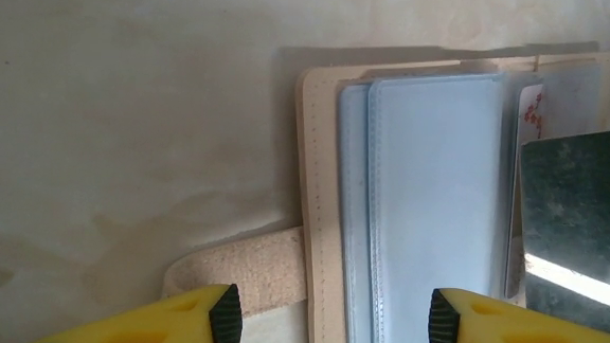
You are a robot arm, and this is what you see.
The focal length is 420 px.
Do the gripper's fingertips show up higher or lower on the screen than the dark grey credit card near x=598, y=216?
lower
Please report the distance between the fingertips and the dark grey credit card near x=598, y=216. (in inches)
roughly 4.1 inches
